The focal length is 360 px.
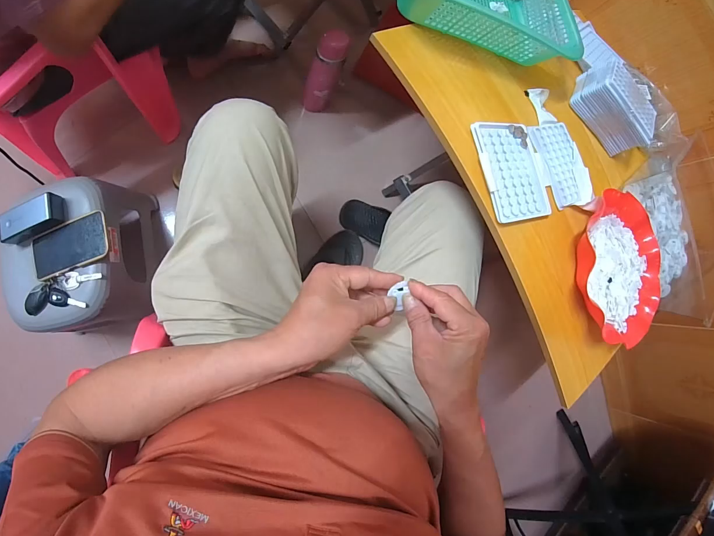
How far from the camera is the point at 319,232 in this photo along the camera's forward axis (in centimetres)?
86.7

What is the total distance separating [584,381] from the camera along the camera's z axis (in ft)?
1.523

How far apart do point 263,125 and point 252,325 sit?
234 millimetres

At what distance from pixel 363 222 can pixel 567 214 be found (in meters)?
0.519

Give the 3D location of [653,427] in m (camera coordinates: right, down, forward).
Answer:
(1.348, 0.686, 1.077)

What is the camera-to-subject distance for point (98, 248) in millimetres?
452

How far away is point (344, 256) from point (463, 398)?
1.885ft

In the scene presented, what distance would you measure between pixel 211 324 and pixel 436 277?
29.3cm

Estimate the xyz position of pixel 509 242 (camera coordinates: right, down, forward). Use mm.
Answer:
(194, -34, 427)

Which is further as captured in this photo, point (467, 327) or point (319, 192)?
point (319, 192)

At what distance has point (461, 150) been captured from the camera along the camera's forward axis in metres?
0.409

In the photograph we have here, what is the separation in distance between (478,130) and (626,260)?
1.045ft

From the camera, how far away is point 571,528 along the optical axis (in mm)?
1020

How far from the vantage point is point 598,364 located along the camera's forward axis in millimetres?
477

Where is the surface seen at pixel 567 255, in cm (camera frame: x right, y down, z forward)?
(30.4, -2.2, 45.5)

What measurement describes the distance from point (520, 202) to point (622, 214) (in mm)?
219

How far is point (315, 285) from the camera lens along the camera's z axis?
0.316m

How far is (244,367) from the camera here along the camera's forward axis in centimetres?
28.0

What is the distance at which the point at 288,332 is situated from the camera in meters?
0.296
